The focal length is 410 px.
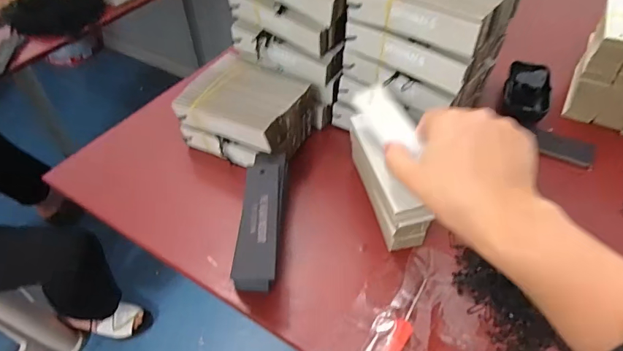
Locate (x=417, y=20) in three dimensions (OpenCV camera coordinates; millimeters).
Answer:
(93, -136, 362)

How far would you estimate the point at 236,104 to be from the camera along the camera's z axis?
0.423 metres

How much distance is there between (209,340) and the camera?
1.103 metres

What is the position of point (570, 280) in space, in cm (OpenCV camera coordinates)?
(14.5, 5.9, 22.9)

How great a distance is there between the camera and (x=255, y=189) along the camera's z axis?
38.1 cm

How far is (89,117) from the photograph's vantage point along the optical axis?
155.0cm

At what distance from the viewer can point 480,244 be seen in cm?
25.7

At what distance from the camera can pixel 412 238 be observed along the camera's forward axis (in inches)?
14.65

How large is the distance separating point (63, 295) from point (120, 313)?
0.503 ft

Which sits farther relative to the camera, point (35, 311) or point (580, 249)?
point (35, 311)

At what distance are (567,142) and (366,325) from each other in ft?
1.113

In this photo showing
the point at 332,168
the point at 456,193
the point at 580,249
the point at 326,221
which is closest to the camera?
the point at 580,249

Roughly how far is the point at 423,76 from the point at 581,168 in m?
0.238

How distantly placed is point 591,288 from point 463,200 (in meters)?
0.082

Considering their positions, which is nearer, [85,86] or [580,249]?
[580,249]

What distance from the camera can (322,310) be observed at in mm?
356

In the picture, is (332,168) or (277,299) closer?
(277,299)

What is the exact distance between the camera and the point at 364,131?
38.0 centimetres

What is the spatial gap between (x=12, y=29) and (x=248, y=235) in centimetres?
77.2

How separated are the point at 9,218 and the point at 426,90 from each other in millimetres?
1250

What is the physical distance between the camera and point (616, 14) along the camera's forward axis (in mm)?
498

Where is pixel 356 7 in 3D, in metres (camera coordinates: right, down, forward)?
(0.043, -0.160, 0.391)

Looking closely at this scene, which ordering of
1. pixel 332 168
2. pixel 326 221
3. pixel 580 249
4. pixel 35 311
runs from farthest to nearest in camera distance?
pixel 35 311
pixel 332 168
pixel 326 221
pixel 580 249
